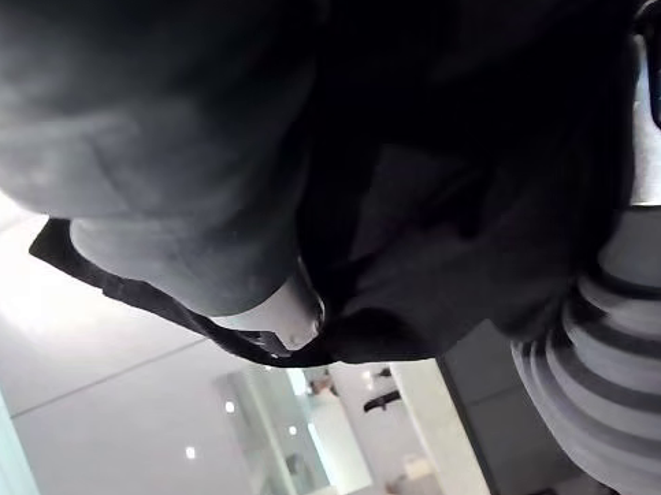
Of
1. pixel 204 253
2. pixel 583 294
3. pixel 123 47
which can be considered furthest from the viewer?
pixel 583 294

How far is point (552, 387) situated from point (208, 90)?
5.37 inches

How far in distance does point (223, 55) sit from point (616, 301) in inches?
4.46

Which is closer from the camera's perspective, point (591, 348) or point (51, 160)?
point (51, 160)

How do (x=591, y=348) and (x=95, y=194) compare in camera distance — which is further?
(x=591, y=348)

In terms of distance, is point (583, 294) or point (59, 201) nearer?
point (59, 201)

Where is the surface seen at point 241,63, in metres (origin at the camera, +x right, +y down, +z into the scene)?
(-0.017, -0.035, 0.082)

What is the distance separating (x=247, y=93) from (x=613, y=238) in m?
0.127

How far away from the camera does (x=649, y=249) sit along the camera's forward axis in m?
0.130

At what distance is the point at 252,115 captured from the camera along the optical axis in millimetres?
90

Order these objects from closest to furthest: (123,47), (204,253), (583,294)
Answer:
(123,47) → (204,253) → (583,294)

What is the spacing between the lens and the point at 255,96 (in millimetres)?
88

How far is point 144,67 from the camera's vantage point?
0.073 meters

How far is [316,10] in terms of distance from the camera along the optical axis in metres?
0.086

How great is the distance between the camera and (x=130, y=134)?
0.080 m

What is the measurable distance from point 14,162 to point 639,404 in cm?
16.0

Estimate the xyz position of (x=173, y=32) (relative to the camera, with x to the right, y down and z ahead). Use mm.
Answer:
(-26, -36, 72)

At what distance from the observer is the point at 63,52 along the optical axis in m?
0.068

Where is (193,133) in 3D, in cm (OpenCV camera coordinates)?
(-2.7, -2.3, 8.4)

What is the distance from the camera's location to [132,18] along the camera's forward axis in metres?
0.069

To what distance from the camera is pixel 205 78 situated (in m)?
0.079

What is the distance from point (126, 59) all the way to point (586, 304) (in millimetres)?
138

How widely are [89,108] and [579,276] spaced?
6.00 inches
